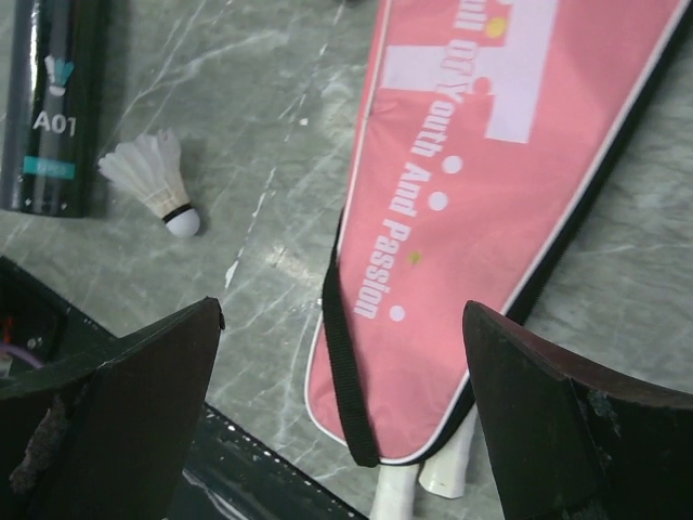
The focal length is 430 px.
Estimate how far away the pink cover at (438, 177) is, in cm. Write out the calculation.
True size ≈ 14.2 cm
Opposite edges: (358, 134), (551, 240)
Size in pixels = √((551 − 358)² + (240 − 134)²) = 220 px
Depth = focal length × true size / size in pixels = 430 × 14.2 / 220 = 27.8 cm
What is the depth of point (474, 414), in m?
0.280
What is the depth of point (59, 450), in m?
0.070
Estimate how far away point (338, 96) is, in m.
0.325
